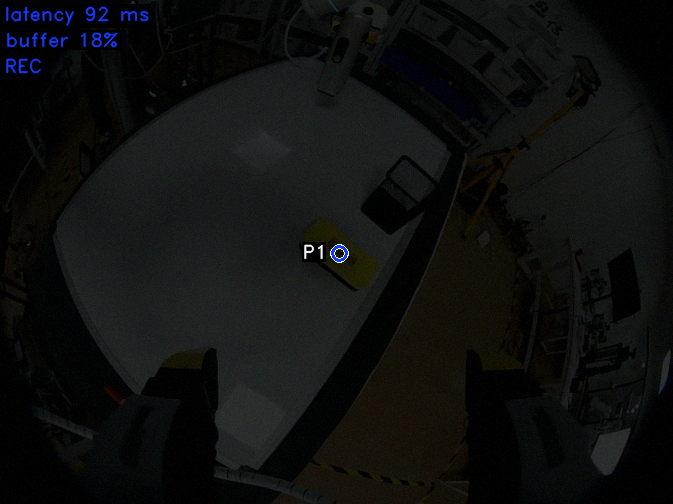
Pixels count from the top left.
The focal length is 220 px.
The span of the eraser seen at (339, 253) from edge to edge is 5.4 cm.
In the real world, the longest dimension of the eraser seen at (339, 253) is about 11.2 cm.
